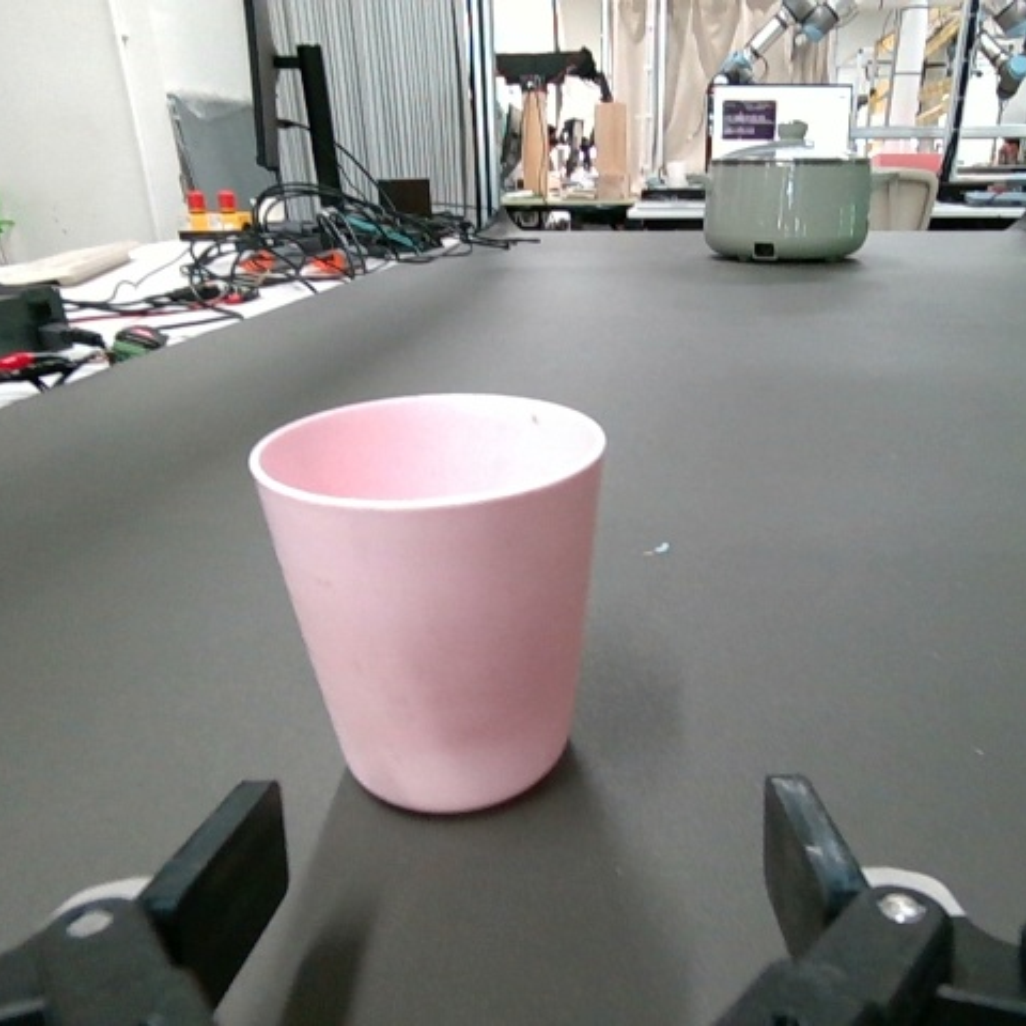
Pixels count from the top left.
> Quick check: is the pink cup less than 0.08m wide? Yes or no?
Yes
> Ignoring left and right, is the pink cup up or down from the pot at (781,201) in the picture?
Down
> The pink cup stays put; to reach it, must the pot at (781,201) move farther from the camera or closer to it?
Closer
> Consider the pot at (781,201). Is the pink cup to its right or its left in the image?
Left
